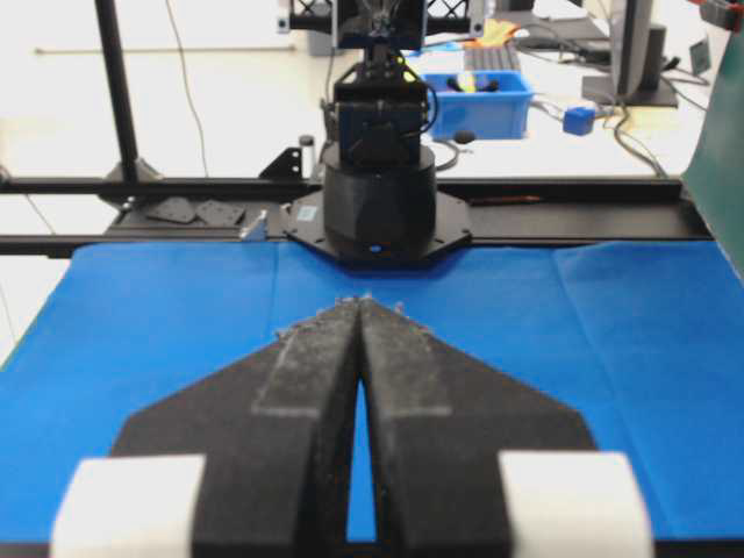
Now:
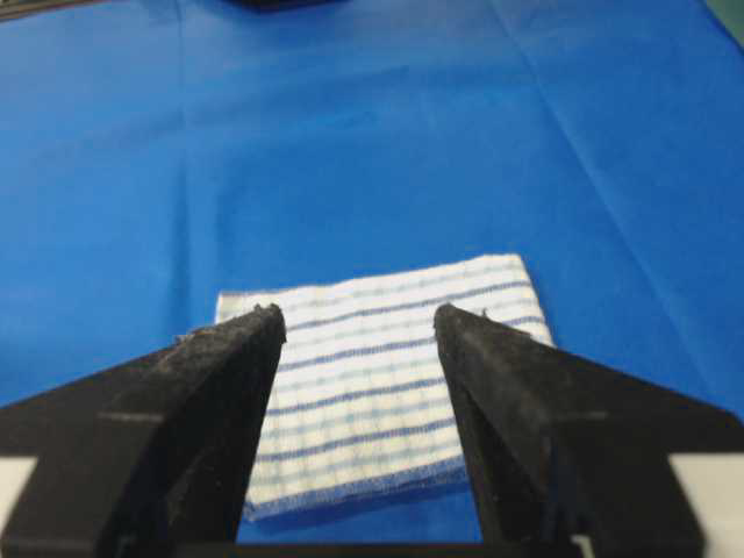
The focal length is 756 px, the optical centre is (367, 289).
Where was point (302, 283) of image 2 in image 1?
out of view
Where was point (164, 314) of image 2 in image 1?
out of view
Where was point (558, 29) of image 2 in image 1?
[640, 368]
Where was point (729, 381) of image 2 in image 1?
out of view
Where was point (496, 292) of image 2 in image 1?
out of view
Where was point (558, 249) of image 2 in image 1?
out of view
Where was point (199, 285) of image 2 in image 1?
out of view
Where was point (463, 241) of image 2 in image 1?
out of view
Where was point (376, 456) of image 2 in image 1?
out of view
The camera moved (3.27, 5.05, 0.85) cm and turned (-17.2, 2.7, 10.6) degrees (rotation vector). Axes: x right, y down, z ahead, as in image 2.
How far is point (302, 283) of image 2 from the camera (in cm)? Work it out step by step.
Same point in image 1: out of view, so can't triangulate
Estimated depth ≈ 46.0 cm
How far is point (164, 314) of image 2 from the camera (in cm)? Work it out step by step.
Same point in image 1: out of view, so can't triangulate
Estimated depth ≈ 45.2 cm
